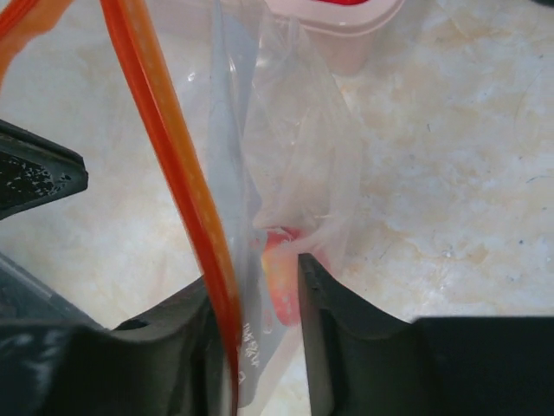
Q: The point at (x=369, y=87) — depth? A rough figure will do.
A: 330 mm.
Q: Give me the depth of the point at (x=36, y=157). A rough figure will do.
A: 124 mm.
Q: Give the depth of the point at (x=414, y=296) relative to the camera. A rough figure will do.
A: 322 mm.
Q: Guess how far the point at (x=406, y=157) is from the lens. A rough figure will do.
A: 323 mm.
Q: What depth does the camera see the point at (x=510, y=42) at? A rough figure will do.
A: 304 mm.
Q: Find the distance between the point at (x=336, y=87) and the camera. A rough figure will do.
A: 333 mm.
